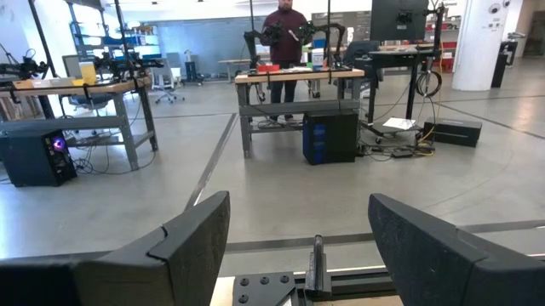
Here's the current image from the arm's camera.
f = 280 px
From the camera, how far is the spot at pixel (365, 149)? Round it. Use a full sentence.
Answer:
From the lens, the spot at pixel (365, 149) is about 242 centimeters away.
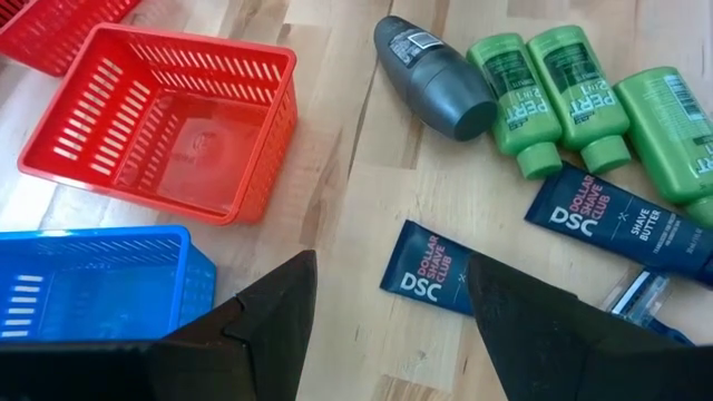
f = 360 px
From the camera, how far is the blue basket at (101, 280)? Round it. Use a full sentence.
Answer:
From the lens, the blue basket at (101, 280) is about 25 centimeters away.
